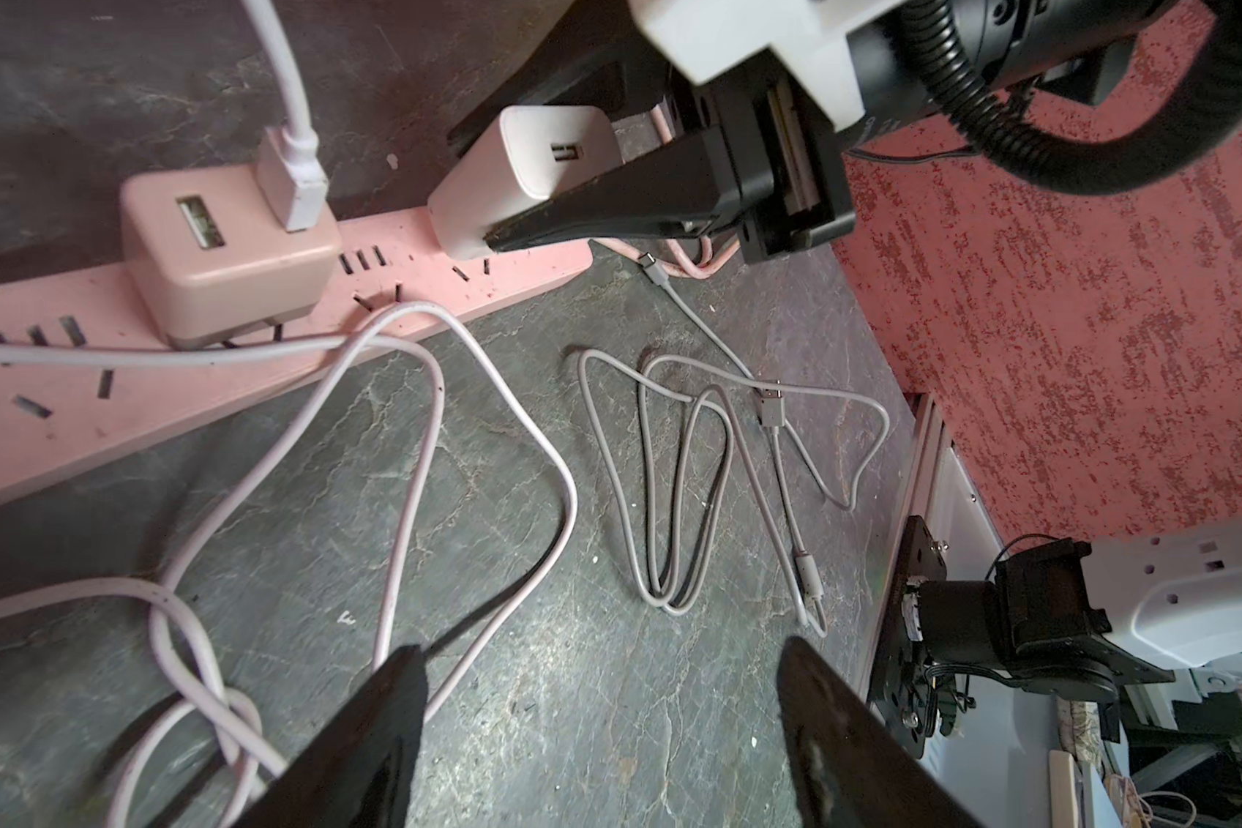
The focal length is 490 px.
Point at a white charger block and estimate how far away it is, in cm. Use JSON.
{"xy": [544, 148], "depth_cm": 15.0}
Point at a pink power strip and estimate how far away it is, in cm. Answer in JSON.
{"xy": [23, 433], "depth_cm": 11.7}
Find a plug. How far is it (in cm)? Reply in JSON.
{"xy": [222, 271], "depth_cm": 11.3}
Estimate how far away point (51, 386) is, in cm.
12.1
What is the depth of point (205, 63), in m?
0.19
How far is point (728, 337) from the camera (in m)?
0.38
